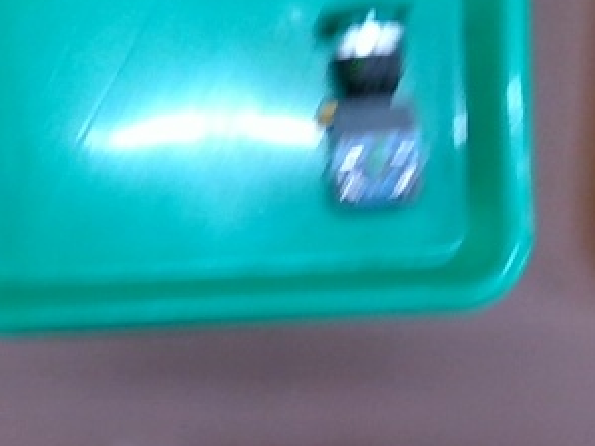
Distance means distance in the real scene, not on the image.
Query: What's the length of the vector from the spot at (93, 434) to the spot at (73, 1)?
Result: 19.2 cm
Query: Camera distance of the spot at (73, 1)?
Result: 34.2 cm
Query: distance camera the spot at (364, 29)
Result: 33.4 cm
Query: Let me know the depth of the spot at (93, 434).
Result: 34.2 cm
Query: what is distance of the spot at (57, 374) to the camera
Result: 34.1 cm
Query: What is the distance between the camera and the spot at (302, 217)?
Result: 34.5 cm
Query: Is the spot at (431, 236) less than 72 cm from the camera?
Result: Yes
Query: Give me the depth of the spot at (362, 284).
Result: 33.3 cm
